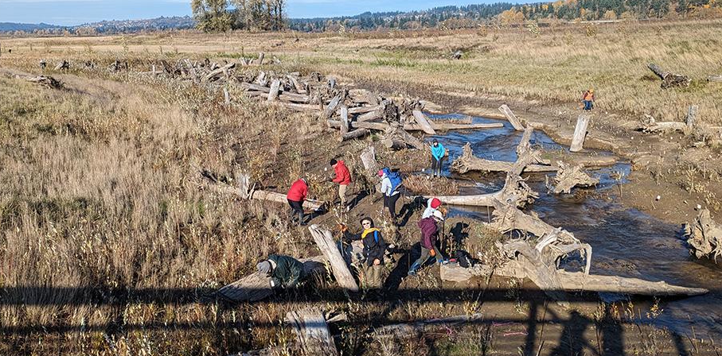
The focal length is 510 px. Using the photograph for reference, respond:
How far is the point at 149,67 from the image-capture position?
37.9 meters

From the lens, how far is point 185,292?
742 cm

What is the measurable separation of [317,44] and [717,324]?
6030cm

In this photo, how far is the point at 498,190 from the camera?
45.7ft

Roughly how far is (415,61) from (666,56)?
66.9ft

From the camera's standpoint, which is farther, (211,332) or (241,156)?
(241,156)

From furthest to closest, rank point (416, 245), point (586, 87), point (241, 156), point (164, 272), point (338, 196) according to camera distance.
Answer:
point (586, 87), point (241, 156), point (338, 196), point (416, 245), point (164, 272)

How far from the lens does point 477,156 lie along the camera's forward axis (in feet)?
58.0

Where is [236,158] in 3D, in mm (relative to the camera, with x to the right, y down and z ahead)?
(-3825, -600, 15800)

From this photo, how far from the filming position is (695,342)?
6.72 m

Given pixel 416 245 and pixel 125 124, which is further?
pixel 125 124

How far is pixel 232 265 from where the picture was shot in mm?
8234

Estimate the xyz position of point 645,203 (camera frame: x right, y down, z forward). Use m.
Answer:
(7.33, 0.64, 12.60)

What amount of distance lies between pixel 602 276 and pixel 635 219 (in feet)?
14.6

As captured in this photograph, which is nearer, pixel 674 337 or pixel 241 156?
pixel 674 337

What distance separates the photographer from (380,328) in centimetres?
671

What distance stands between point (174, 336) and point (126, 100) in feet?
60.5

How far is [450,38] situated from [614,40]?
2276 centimetres

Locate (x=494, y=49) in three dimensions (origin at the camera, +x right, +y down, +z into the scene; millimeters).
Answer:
(12113, -11619, 45086)

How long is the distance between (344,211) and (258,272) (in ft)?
15.0

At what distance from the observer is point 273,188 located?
13361mm

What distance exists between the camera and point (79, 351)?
19.5 ft

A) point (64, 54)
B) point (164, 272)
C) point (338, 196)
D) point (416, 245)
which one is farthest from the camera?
point (64, 54)
